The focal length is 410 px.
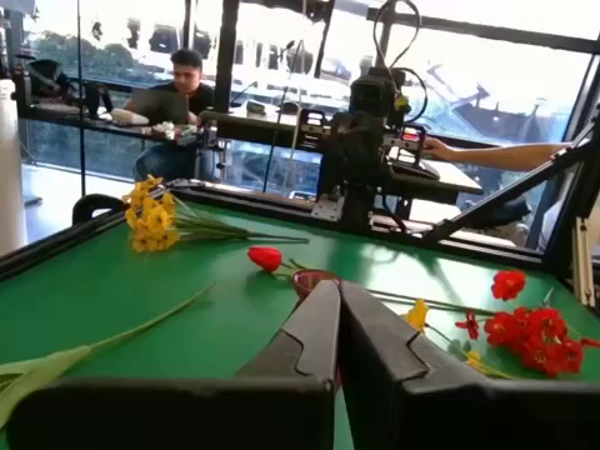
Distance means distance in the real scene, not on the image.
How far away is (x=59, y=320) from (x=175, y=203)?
290 mm

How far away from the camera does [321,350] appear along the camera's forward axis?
0.07 metres

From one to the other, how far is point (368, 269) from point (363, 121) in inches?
8.66

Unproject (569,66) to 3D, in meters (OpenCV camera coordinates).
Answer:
(2.216, -1.302, 3.312)

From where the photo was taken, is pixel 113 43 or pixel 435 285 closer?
pixel 435 285

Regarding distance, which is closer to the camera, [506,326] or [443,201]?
[506,326]

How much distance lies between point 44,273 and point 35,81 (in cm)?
240.4

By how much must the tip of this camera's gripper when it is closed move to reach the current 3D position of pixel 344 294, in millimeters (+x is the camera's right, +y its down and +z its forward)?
(0, -4, -16)

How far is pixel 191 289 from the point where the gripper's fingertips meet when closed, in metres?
0.40

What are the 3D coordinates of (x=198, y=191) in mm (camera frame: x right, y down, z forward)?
(-207, -67, 823)

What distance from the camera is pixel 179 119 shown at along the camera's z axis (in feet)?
7.70

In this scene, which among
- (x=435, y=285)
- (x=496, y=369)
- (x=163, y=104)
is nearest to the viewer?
(x=496, y=369)

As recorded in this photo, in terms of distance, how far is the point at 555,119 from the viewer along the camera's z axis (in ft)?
11.22

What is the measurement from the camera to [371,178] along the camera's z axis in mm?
726

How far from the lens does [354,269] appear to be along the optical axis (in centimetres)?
61.5

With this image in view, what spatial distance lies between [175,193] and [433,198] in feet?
2.17

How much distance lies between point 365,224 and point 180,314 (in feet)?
1.39

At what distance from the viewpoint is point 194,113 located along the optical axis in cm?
246.1

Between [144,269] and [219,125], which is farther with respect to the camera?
[219,125]

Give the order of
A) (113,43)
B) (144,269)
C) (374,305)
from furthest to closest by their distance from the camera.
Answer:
(113,43)
(144,269)
(374,305)

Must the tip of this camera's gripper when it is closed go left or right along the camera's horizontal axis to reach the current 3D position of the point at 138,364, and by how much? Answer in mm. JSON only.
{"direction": "left", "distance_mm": 149}

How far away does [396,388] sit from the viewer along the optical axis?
5.8 centimetres

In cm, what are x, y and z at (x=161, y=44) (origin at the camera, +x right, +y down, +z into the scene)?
(-112.5, -147.1, 329.1)

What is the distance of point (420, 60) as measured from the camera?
3417 mm

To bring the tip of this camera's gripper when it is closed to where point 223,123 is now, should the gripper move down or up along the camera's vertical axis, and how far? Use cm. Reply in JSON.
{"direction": "up", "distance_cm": 30.3}

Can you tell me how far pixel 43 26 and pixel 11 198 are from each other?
2044 millimetres

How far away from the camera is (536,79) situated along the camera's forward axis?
336.1cm
